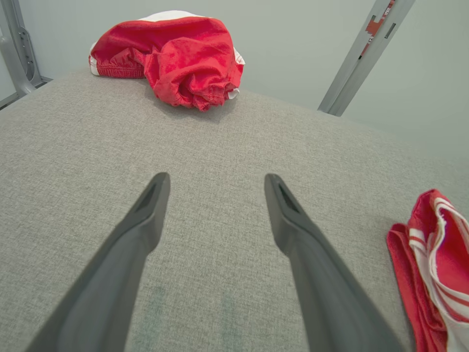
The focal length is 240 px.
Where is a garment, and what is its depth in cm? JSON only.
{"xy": [172, 48], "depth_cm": 31.2}
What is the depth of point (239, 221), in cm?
21.2
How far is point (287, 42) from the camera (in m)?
0.614
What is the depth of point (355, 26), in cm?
56.0
